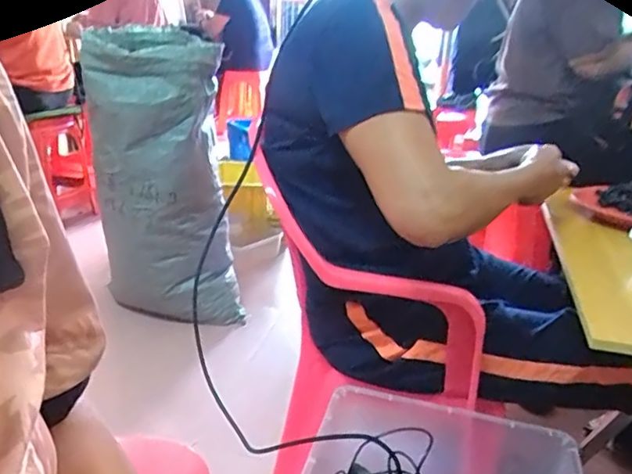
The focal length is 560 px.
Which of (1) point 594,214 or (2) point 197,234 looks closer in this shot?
(1) point 594,214

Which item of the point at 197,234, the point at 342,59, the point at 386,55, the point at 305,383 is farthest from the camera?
the point at 197,234

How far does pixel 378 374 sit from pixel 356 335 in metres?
0.064

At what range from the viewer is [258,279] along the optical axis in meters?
2.087

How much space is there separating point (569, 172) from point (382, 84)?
18.47 inches

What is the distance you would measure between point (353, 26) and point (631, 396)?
2.116 ft

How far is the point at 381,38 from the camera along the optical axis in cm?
68.1

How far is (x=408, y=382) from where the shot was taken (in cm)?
80.7

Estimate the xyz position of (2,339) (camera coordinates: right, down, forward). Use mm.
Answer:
(-135, 44, 239)

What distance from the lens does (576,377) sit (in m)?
0.799

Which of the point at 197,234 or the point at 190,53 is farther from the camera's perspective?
the point at 197,234

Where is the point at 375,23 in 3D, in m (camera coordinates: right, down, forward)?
(0.076, -0.271, 0.704)

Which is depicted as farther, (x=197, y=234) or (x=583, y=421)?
(x=197, y=234)

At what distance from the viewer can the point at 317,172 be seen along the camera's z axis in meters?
0.771

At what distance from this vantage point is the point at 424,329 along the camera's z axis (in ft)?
2.518

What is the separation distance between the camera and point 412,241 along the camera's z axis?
2.060 feet

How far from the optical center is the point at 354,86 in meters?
0.711

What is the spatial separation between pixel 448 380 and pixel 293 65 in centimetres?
51.0

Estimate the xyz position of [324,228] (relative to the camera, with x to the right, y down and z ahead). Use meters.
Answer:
(0.012, -0.013, 0.782)

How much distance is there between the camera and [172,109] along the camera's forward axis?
1.334 metres

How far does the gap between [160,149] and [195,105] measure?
137 mm

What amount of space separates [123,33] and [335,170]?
1.074 m

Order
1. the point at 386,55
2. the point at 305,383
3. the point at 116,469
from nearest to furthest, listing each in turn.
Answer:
the point at 116,469, the point at 386,55, the point at 305,383
